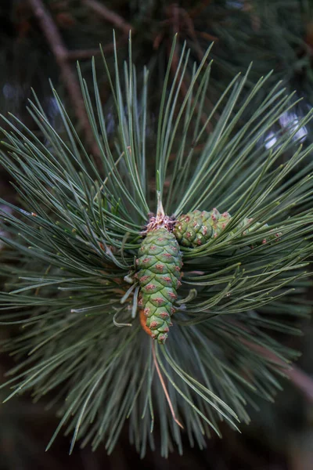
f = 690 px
Ignore everything else; how wide is the green pine cone at (159, 280), in centimeters? -> That'd be about 2 cm.
Tell me how long the green pine cone at (159, 280) is, end to end. Use centimeters. -> 6 cm.
